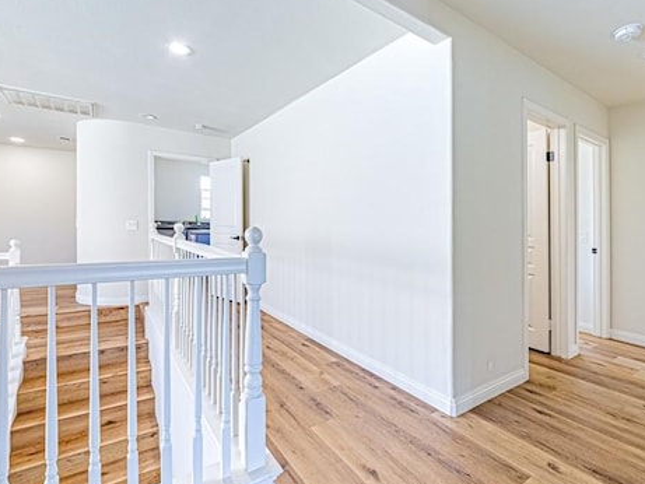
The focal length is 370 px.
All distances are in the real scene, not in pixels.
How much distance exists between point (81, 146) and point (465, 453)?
5314 millimetres

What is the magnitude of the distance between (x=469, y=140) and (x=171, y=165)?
6.46 m

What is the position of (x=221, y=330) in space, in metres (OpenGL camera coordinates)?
(-0.45, -0.40, -1.60)

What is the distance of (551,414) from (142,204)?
4.86 m

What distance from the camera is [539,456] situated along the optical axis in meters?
1.83

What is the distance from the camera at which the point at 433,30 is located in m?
2.14

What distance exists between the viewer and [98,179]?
15.3ft

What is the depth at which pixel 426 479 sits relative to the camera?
166 cm

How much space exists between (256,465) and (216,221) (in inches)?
166

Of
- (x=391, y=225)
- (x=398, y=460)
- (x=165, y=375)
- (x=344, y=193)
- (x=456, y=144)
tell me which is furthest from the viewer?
(x=344, y=193)

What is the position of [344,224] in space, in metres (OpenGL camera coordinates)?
(0.19, 0.15, -3.19)

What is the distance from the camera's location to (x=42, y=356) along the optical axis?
10.5 ft

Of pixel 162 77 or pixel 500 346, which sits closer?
pixel 500 346

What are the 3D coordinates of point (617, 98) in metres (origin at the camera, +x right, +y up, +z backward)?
(2.78, 1.35, -3.53)

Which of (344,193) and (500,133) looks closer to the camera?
(500,133)

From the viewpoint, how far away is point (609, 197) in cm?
381

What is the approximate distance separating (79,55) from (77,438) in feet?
9.67

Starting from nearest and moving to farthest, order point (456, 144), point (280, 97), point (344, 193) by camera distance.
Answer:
point (456, 144)
point (344, 193)
point (280, 97)

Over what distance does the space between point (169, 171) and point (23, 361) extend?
198 inches

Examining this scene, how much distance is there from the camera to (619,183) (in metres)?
3.76

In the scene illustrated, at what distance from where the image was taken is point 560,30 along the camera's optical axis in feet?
7.94

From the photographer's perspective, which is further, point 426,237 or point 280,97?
point 280,97

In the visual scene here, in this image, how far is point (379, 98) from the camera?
9.22 feet
